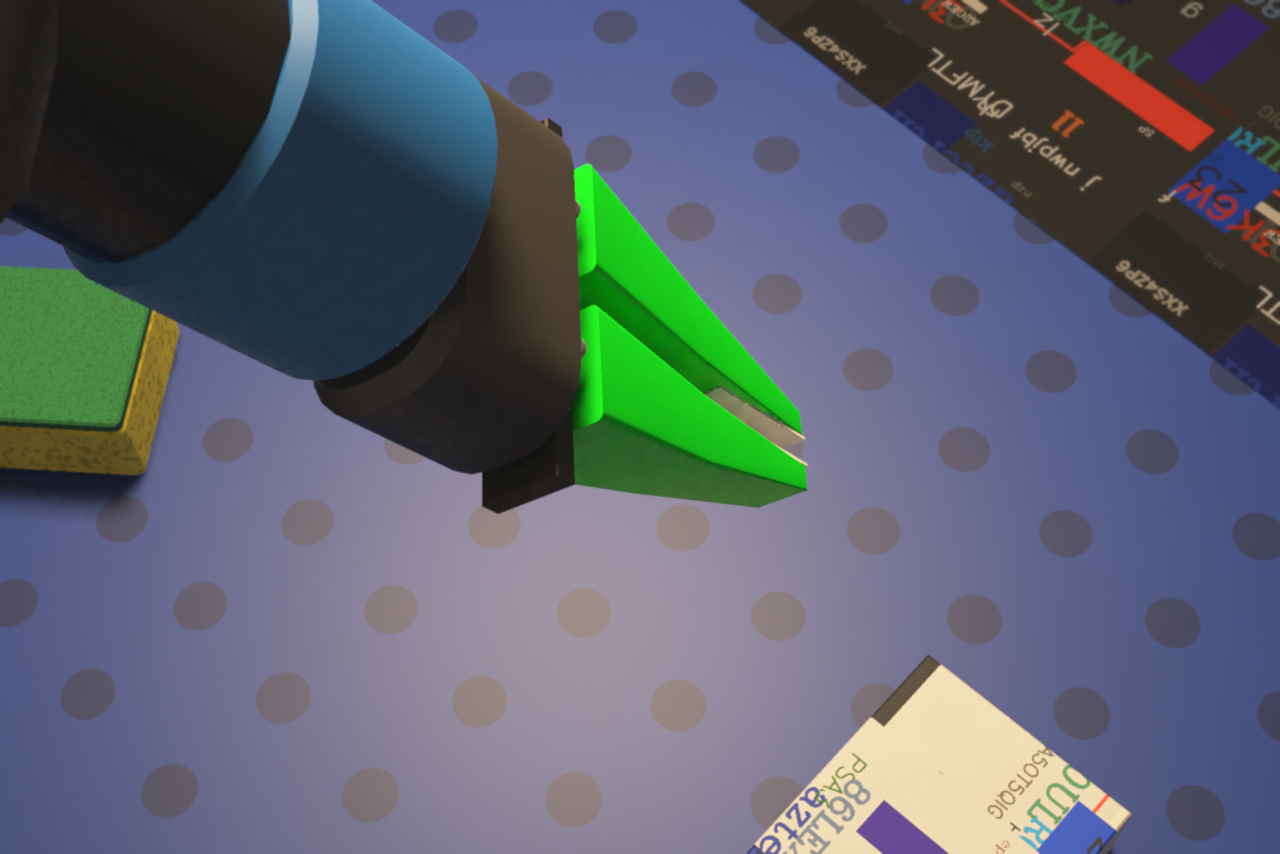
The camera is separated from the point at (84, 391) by seventy-three centimetres.
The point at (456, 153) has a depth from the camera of thirty-four centimetres.
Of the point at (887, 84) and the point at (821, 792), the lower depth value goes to the point at (821, 792).
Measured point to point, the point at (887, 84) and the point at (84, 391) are one hundred fourteen centimetres apart.
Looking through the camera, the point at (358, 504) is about seventy-four centimetres away.
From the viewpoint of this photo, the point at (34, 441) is seventy-three centimetres away.
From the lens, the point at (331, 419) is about seventy-six centimetres away.
